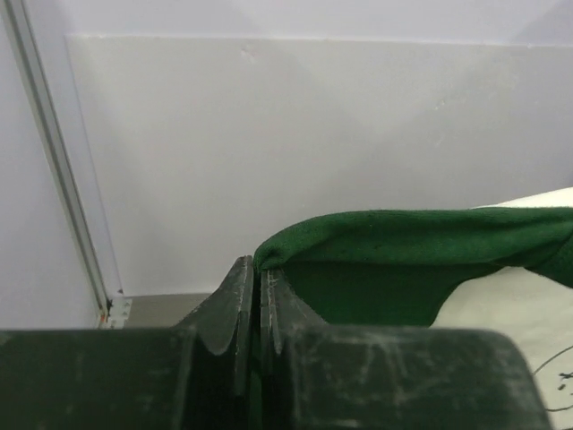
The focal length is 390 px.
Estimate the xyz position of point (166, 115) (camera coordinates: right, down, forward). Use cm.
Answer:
(-23.3, -19.4, 73.7)

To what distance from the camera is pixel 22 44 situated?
2.005 ft

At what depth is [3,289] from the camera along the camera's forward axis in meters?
0.53

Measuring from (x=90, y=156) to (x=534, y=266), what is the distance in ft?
2.59

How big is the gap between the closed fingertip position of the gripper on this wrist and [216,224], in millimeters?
754

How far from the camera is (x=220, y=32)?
0.67 m

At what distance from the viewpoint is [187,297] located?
0.95 m

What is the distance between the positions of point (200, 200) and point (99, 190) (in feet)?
0.71

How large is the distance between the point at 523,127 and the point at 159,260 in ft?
2.87

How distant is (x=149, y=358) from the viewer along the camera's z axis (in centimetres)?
3.2

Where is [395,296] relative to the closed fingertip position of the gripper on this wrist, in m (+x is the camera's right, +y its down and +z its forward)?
(0.060, 0.016, 0.022)

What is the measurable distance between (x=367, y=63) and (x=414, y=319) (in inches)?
25.94

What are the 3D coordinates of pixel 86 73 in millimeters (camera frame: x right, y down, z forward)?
(-361, -256, 673)

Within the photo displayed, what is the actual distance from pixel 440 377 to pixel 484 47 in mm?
881

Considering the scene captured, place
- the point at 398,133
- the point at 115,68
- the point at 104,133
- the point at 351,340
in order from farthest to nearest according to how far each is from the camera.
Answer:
the point at 398,133, the point at 104,133, the point at 115,68, the point at 351,340

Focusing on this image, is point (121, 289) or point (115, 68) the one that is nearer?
point (115, 68)

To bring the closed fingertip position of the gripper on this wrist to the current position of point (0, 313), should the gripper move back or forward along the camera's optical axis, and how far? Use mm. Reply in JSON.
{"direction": "forward", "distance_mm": 376}

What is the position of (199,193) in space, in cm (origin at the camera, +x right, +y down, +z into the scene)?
(-19.2, -4.8, 83.8)

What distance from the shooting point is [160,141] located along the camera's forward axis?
2.503ft

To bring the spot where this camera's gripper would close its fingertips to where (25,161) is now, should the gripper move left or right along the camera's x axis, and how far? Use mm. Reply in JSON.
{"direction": "left", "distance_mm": 427}

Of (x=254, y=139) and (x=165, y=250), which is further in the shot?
(x=165, y=250)

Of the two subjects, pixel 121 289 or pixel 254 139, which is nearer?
pixel 254 139

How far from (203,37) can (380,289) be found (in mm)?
641

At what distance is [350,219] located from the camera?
137mm

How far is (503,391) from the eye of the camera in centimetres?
3.2

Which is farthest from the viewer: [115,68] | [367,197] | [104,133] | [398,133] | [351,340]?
[367,197]

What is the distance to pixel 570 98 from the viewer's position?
0.85m
